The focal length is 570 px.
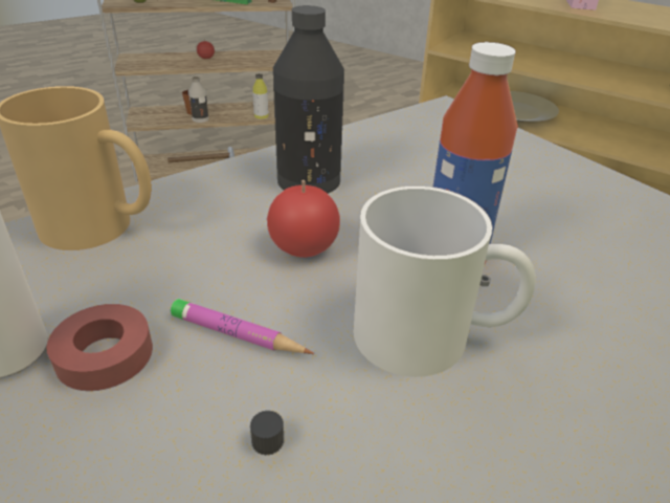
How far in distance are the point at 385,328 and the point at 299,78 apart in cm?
25.2

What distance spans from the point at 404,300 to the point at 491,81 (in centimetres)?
17.2

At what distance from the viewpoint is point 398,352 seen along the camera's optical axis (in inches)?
14.85

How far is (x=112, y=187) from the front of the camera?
0.488 m

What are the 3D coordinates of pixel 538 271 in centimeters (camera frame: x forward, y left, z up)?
(48.5, -17.7, -1.8)

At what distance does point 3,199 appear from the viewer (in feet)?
7.585

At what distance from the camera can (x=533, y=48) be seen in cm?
180.2

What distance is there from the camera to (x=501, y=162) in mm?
425

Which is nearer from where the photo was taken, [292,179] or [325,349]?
[325,349]

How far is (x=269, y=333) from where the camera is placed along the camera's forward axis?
15.73 inches

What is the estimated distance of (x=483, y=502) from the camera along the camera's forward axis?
12.44 inches

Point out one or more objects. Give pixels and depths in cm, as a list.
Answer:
- mug (70,166): 45.0 cm
- cap (267,432): 33.1 cm
- bottle (479,132): 40.7 cm

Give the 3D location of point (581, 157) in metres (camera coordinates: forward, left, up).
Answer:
(0.664, -0.293, 0.111)

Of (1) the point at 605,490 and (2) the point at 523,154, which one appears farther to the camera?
(2) the point at 523,154

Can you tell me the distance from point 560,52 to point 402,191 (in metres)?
1.648

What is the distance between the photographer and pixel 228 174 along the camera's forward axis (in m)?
0.607

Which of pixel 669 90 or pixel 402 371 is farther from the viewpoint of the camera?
pixel 669 90

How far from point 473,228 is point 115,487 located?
268 mm
